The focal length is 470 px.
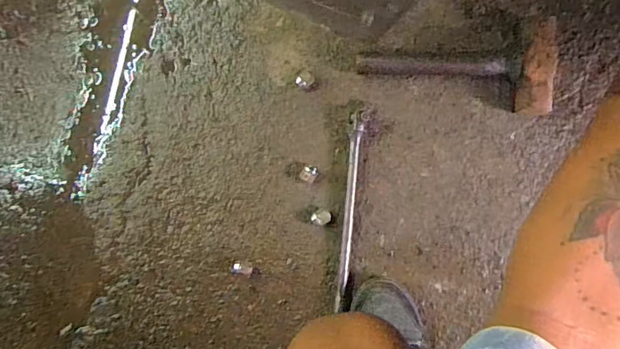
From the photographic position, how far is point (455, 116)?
2.196 ft

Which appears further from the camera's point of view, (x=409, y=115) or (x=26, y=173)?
(x=26, y=173)

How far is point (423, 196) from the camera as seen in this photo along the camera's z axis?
2.183ft

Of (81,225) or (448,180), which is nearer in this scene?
(448,180)

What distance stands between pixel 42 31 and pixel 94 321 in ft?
1.518

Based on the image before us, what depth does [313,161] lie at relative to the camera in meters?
0.690

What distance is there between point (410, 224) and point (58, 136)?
0.558 metres

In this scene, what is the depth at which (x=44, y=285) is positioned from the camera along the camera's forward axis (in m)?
0.753

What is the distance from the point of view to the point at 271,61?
2.327 ft

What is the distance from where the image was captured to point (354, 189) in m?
0.659

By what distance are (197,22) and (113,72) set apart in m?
0.156

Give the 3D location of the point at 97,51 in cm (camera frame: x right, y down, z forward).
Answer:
(-33.4, -19.3, 74.4)

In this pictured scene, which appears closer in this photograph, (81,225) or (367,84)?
(367,84)

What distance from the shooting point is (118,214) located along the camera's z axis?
721mm

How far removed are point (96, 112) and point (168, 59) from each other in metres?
0.142

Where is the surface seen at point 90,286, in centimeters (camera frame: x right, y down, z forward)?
(-33.5, 17.1, 72.3)

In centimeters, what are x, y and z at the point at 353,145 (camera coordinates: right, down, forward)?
(6.1, -4.0, 66.1)

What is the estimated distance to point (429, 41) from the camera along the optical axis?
0.678 meters

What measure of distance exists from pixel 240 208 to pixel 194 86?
0.199 m

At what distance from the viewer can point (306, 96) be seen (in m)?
0.696

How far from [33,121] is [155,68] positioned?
21.4 centimetres
